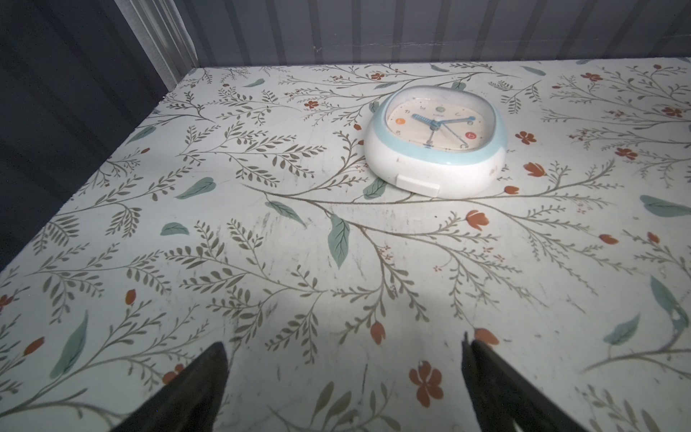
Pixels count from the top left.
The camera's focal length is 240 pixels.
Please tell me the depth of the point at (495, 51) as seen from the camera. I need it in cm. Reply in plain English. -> In this image, the depth of the point at (495, 51) is roughly 33.9 cm.
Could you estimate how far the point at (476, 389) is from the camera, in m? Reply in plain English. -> The point at (476, 389) is at a depth of 0.087 m.
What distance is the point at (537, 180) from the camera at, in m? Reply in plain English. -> The estimated depth of the point at (537, 180) from the camera is 0.189 m.
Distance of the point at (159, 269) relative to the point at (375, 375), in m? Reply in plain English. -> A straight line from the point at (375, 375) to the point at (159, 269) would be 0.152 m long.
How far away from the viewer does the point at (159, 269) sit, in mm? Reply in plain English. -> Looking through the camera, the point at (159, 269) is about 163 mm away.
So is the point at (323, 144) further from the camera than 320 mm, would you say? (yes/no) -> no
